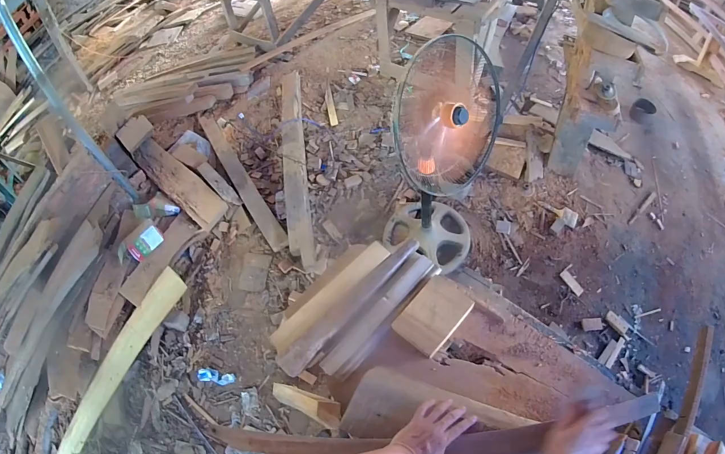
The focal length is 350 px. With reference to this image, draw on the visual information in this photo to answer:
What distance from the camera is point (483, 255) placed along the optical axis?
57.52 inches

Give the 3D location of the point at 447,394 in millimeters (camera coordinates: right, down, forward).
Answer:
(155, 318, 593)

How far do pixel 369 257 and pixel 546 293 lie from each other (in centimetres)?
96.3

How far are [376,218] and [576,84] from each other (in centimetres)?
109.8

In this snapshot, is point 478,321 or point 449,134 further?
point 449,134

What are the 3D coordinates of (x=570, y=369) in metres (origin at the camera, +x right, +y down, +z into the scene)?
(0.431, 0.304, 0.597)

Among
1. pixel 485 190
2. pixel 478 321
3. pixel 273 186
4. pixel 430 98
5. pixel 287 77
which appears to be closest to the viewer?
pixel 478 321

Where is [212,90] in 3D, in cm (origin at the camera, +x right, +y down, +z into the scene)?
(-111.2, -98.1, 224.2)

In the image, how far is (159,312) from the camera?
59.77 inches

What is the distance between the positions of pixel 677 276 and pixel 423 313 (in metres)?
1.50

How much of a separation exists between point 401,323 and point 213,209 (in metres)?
1.43

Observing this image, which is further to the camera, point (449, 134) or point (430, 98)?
point (449, 134)

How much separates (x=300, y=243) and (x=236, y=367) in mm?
641

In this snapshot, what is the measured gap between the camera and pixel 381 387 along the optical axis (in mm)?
595

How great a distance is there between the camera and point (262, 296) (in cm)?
157.3

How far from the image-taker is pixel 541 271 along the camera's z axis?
1374mm

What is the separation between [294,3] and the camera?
3.15m

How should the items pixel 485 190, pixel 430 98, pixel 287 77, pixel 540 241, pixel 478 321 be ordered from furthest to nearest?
1. pixel 287 77
2. pixel 485 190
3. pixel 540 241
4. pixel 430 98
5. pixel 478 321

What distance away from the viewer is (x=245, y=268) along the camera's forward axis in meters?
1.66

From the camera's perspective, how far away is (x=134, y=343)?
1.47m

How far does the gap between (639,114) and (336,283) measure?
240.8 centimetres

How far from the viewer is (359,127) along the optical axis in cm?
197.4

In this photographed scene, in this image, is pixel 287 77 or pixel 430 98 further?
pixel 287 77
